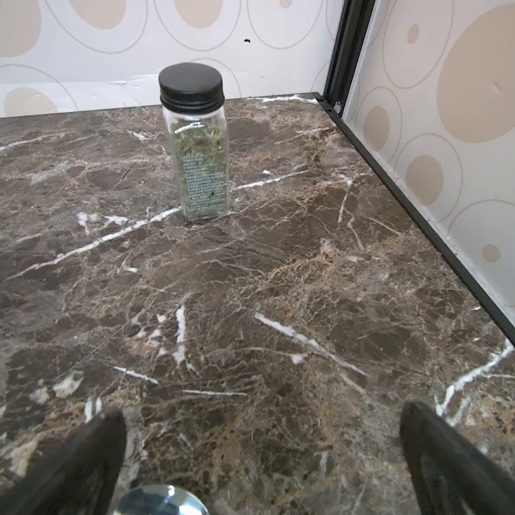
(1) Should the TCP slide left or right to align with the metal spoon?
Solution: left
(2) What is the depth gap between the gripper fingertips and the metal spoon, along the approach direction only? Answer in centimetres. Digits only.
Solution: 1.4
